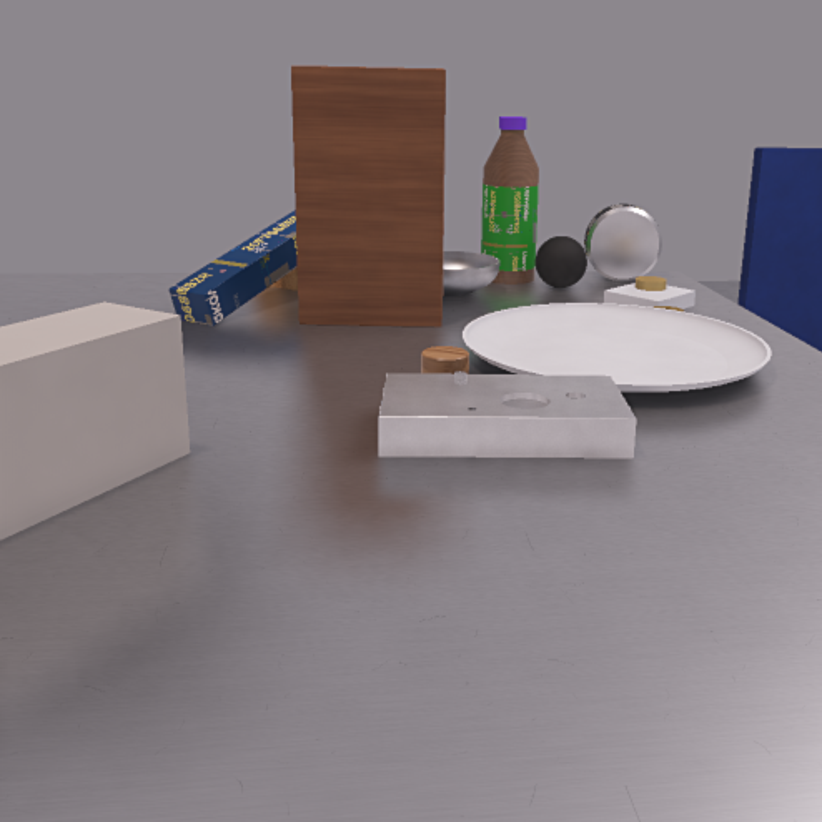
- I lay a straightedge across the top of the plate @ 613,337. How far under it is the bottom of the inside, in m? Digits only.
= 0.014
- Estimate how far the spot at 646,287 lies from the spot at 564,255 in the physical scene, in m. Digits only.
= 0.097
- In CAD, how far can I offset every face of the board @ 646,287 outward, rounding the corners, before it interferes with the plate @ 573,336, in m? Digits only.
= 0.040
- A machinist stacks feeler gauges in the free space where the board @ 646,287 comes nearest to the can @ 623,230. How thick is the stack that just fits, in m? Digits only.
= 0.066
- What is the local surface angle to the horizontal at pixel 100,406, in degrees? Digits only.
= 90
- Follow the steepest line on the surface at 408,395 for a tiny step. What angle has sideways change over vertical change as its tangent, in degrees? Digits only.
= 90
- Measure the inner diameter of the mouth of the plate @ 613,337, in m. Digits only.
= 0.238
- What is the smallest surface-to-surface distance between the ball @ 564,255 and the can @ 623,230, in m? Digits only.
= 0.024
